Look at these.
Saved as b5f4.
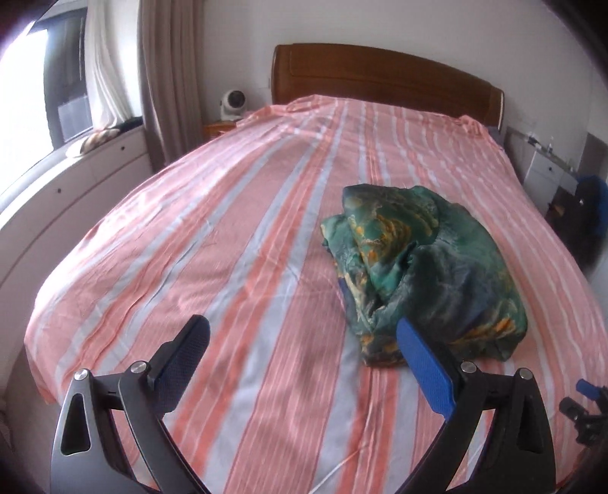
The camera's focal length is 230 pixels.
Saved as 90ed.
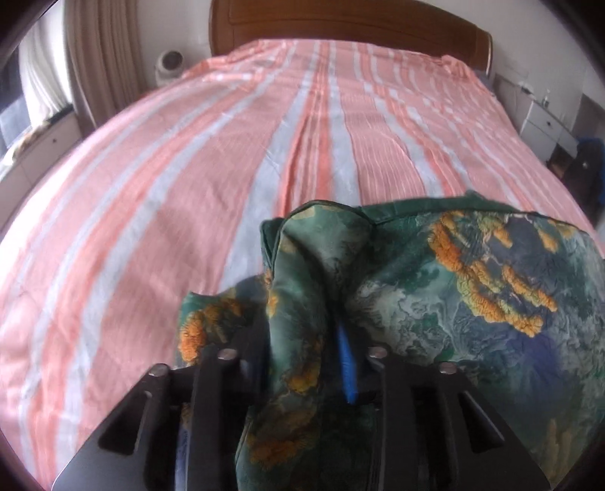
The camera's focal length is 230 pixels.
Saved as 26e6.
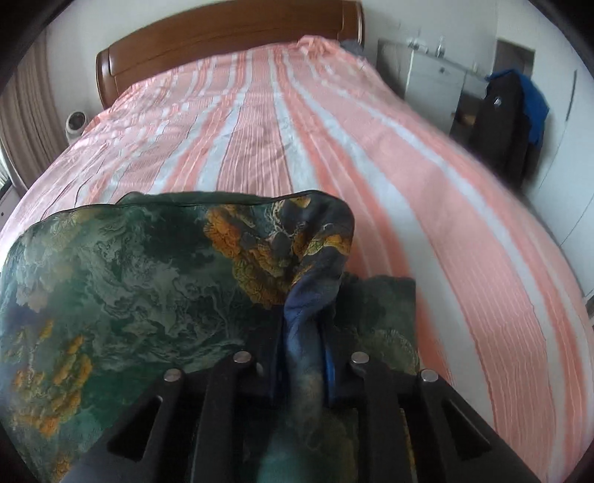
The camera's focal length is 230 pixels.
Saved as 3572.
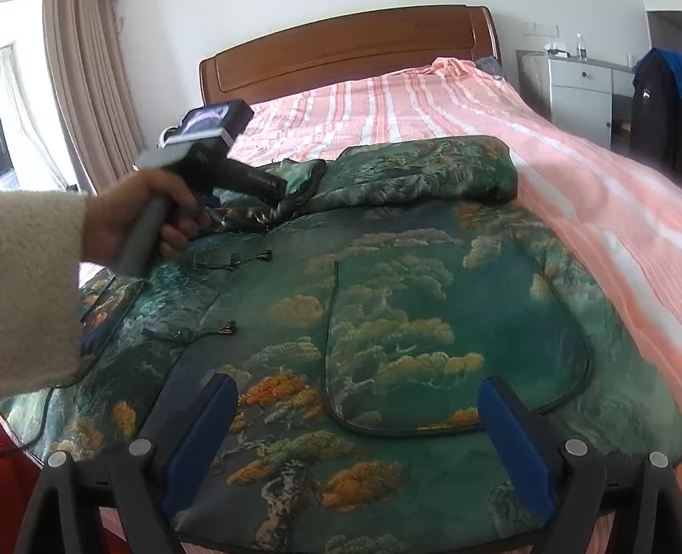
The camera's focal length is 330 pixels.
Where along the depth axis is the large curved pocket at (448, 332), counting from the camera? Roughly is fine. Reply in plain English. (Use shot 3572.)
Estimated at 17 cm.
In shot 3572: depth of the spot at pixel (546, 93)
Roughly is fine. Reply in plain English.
Roughly 141 cm from the viewpoint.
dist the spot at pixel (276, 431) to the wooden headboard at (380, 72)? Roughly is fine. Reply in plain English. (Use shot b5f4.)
roughly 191 cm
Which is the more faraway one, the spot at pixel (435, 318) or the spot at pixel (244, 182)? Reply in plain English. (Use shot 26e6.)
Farther: the spot at pixel (244, 182)
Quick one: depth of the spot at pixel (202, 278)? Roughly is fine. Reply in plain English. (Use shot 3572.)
Roughly 29 cm.
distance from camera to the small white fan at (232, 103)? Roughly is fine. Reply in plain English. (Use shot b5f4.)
Roughly 160 cm.
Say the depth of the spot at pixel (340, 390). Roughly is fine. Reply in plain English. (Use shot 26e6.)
Looks like 6 cm.
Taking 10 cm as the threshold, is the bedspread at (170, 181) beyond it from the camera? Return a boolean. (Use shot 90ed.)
true
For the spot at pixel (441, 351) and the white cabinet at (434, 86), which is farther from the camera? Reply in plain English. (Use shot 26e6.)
The more distant is the white cabinet at (434, 86).
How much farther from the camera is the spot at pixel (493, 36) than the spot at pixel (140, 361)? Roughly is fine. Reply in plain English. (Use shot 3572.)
By about 129 cm.
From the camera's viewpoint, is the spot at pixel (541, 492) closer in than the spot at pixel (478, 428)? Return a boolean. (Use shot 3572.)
true
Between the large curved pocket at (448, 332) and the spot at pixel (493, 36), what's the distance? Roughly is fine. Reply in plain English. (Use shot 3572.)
Around 219 cm, point to point.
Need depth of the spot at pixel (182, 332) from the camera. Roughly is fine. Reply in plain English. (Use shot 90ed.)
Somewhere near 9 cm.
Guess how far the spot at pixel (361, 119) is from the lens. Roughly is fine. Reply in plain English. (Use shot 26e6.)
The camera is 41 cm from the spot at pixel (361, 119).
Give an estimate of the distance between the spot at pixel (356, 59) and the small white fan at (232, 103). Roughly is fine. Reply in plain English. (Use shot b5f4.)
Somewhere around 105 cm.
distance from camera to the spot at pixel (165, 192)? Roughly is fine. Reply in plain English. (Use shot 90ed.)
Approximately 19 cm.
